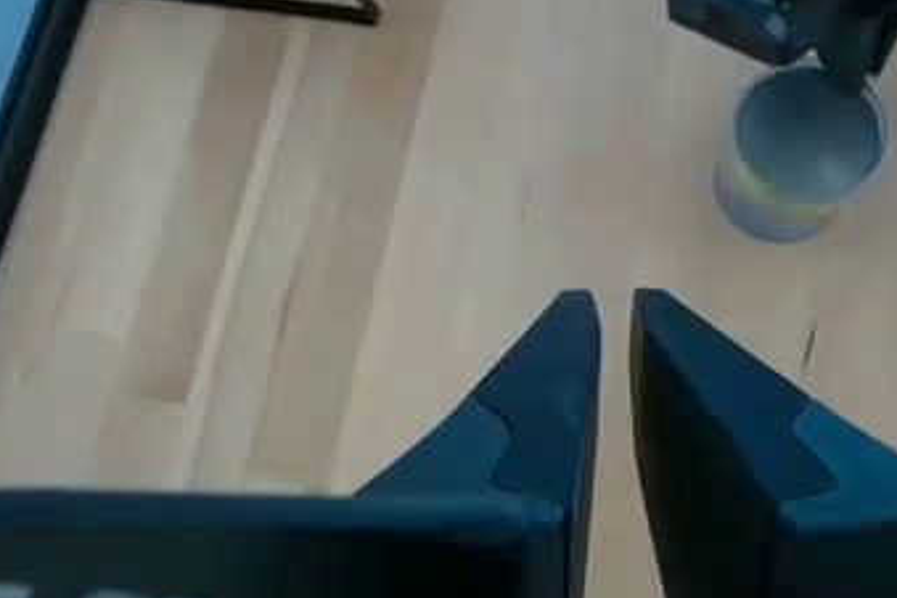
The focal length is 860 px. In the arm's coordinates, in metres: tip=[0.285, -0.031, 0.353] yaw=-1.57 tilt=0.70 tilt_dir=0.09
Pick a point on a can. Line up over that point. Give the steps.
Can: pixel (805, 136)
Where the gripper would land: (607, 454)
Error right in the picture ≈ 0.092 m
Error up in the picture ≈ 0.130 m
Picture right, in the arm's axes = (cos(yaw), sin(yaw)) = (cos(-1.57), sin(-1.57)) = (0.001, -1.000)
Picture up, in the arm's axes = (-sin(yaw), cos(yaw)) = (1.000, 0.001)
Move = error right × picture right + error up × picture up = 0.092 × (0.001, -1.000) + 0.130 × (1.000, 0.001) = (0.130, -0.092) m
New position = tip + move = (0.285, -0.031) + (0.130, -0.092) = (0.415, -0.123) m
Distance to move = √(0.130² + (-0.092)²) = 0.159 m
Lined up already (within 0.02 m)? 0.159 ≥ 0.02, so no
